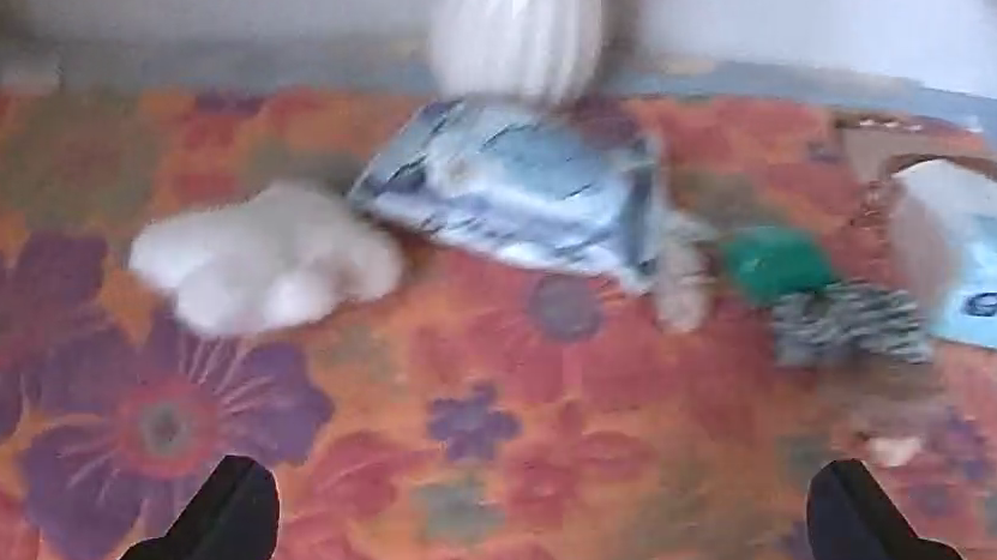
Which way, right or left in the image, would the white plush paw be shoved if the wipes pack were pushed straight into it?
Left

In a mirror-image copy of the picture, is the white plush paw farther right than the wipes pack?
Yes

